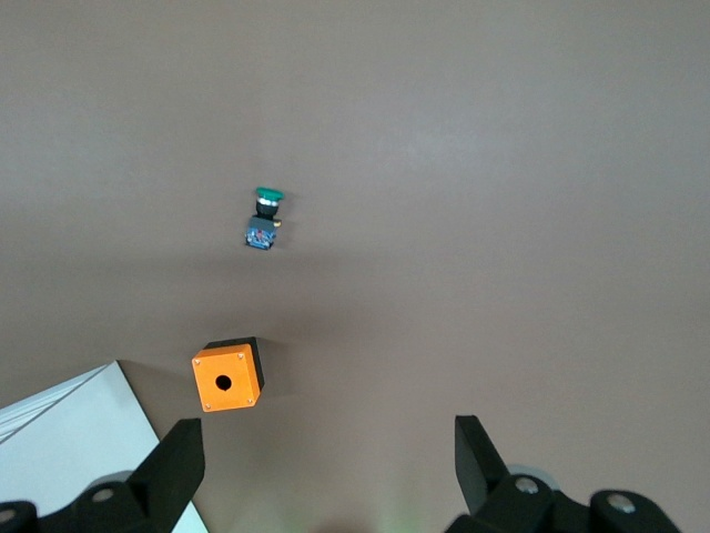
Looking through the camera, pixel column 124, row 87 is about 0.563 metres away.
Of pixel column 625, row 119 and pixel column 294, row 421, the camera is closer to pixel column 625, row 119.
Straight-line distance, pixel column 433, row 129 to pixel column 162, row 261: 0.416 metres.
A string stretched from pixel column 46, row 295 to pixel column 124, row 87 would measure 0.318 metres.
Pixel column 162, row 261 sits 0.605 metres from the camera.
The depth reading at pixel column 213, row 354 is 0.568 metres.
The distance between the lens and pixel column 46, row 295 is 0.615 metres.
